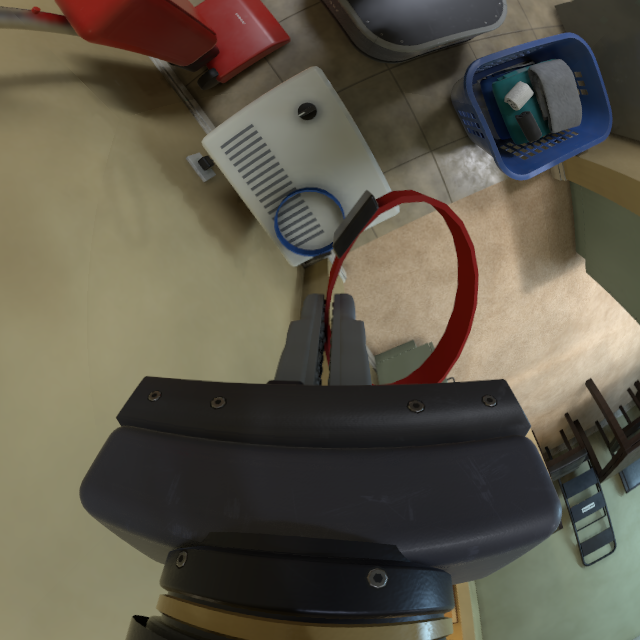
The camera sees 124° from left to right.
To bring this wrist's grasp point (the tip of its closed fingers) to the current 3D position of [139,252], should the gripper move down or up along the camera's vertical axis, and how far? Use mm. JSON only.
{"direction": "up", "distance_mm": 97}

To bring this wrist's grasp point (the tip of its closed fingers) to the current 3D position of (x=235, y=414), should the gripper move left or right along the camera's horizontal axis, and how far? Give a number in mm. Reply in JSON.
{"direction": "left", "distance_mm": 26}

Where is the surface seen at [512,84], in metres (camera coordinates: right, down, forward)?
(0.576, -0.704, 0.553)

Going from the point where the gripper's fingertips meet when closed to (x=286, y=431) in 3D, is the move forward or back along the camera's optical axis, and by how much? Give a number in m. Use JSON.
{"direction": "back", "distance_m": 0.099}

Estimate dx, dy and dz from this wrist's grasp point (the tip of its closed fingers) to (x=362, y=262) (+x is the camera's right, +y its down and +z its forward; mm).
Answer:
(165, -225, 1006)

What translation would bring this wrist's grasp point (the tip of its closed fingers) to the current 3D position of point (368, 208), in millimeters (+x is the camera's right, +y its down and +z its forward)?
(15, -41, -47)

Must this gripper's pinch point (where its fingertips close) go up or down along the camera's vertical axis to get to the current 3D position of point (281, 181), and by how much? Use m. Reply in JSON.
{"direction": "up", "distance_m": 0.241}

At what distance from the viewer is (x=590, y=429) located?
233.4cm

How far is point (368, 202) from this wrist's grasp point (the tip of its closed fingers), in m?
0.066

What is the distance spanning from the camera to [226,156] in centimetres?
45.4

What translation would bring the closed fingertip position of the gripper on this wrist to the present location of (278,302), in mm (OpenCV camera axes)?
(-114, -40, 609)

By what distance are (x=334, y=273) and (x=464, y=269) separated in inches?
2.76

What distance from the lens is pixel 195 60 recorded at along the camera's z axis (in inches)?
20.81

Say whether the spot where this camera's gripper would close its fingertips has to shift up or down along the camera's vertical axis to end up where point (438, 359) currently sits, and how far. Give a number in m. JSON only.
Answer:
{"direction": "down", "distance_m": 0.030}

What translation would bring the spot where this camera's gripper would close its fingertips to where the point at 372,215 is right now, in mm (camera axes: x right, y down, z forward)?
(17, -38, -46)

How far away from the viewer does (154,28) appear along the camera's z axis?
0.942 feet

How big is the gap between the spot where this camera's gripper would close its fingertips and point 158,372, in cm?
29.1

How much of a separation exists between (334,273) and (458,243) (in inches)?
2.65

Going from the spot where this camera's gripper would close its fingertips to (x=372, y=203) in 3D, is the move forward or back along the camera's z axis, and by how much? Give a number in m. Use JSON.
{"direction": "back", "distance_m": 0.049}

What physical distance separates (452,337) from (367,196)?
0.312ft
